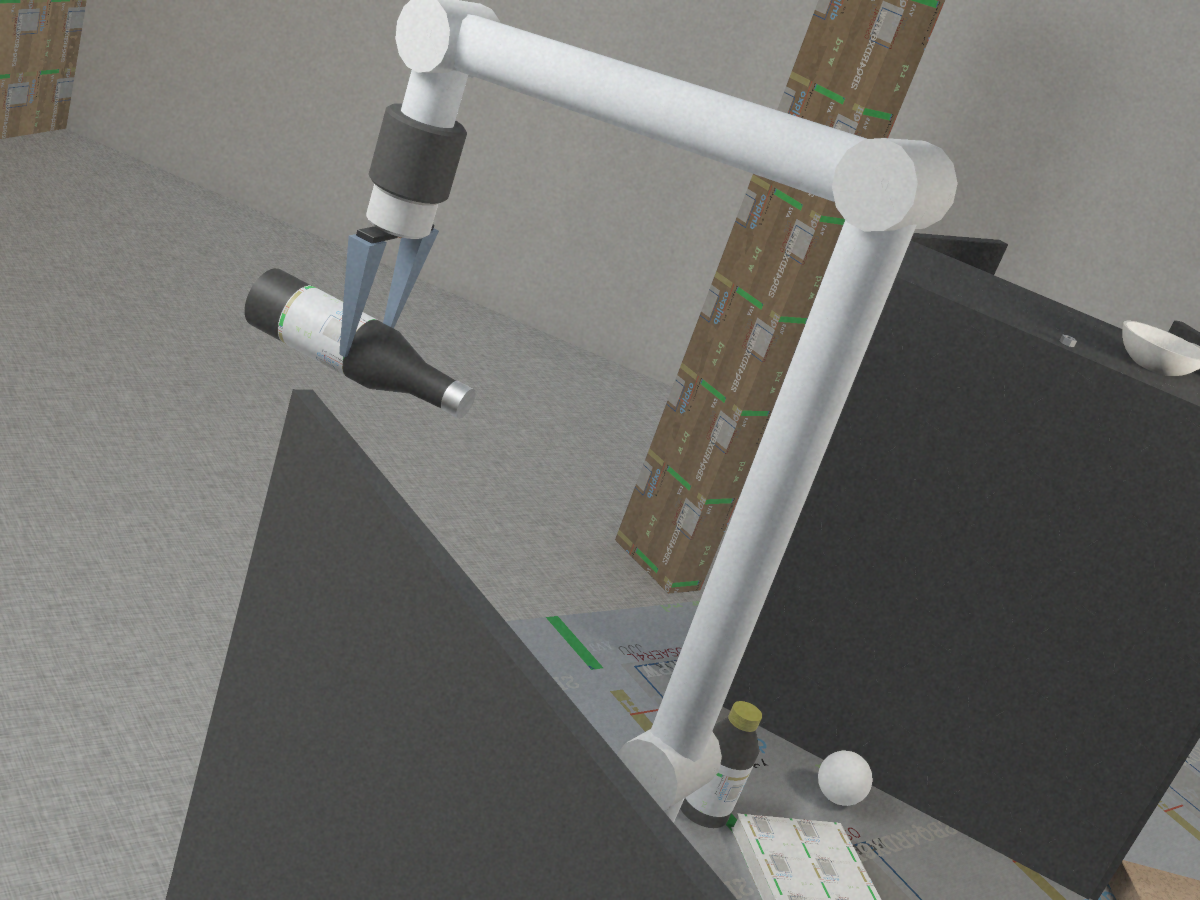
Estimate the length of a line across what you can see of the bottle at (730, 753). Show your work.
Physical size ≈ 13.4 cm
Endpoints: (700, 825), (751, 704)
Size in pixels = sqrt((751 - 700)^2 + (825 - 704)^2) = 131 px
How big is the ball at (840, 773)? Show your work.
Physical size ≈ 5.6 cm
Endpoints: (826, 759), (864, 797)
Size in pixels = sqrt((864 - 826)^2 + (797 - 759)^2) = 54 px
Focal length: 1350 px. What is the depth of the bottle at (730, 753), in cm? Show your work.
Depth = focal length * physical size / size in pixels = 1350 * 13.4 / 131 = 138.1 cm
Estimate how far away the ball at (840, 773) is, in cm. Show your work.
Depth = focal length * physical size / size in pixels = 1350 * 5.6 / 54 = 140.0 cm
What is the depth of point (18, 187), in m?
4.235
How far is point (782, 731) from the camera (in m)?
1.516
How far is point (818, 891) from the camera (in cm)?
127.4
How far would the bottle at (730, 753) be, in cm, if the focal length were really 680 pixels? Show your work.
Depth = focal length * physical size / size in pixels = 680 * 13.4 / 131 = 69.6 cm
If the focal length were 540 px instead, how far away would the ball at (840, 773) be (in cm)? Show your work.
Depth = focal length * physical size / size in pixels = 540 * 5.6 / 54 = 56.0 cm
